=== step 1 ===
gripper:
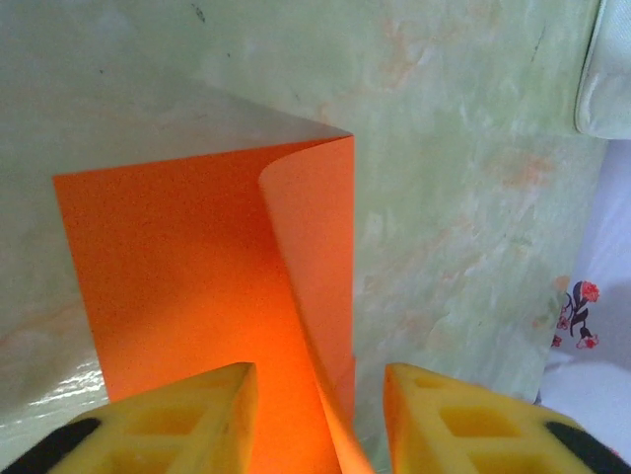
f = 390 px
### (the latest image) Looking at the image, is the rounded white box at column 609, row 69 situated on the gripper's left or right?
right

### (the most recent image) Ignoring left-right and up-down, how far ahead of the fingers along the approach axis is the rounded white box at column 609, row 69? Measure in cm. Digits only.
30.1

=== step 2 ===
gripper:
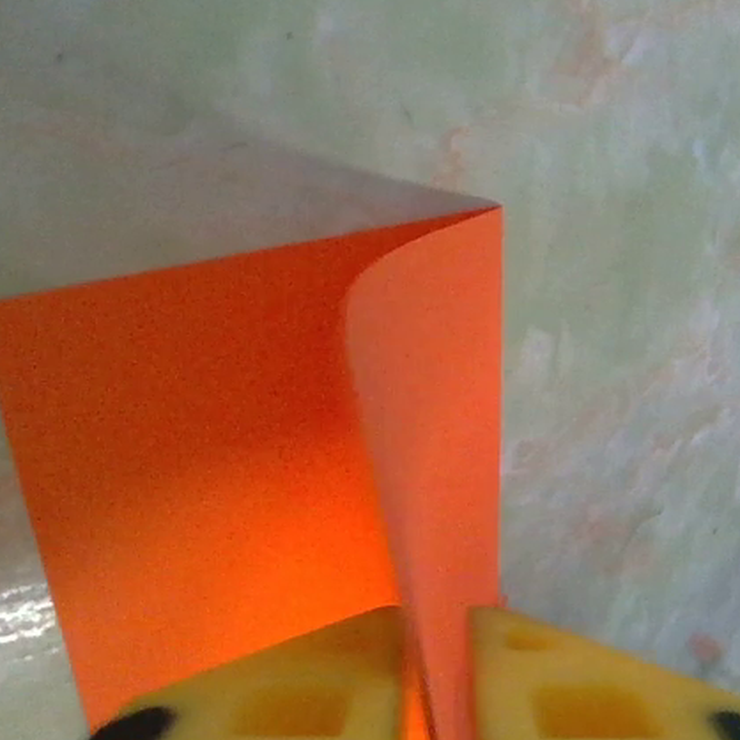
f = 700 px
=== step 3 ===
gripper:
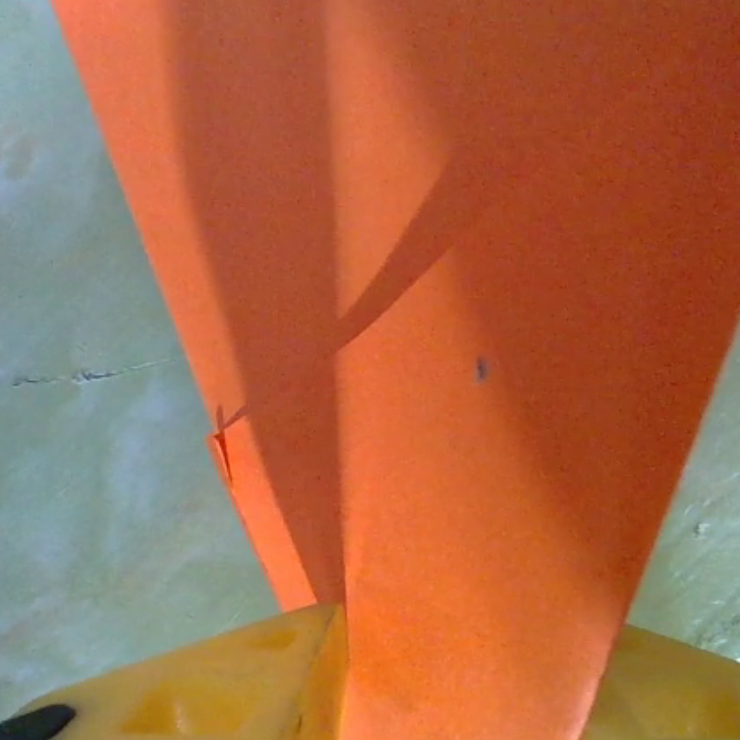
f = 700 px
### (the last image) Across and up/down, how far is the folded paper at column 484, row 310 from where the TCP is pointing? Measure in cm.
0.6 right, 3.4 up

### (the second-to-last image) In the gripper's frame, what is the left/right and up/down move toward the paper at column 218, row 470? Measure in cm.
3.5 left, 0.6 up

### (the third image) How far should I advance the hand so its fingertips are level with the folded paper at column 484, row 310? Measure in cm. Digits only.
2.0

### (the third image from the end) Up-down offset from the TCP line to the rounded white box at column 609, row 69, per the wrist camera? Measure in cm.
3.6 up

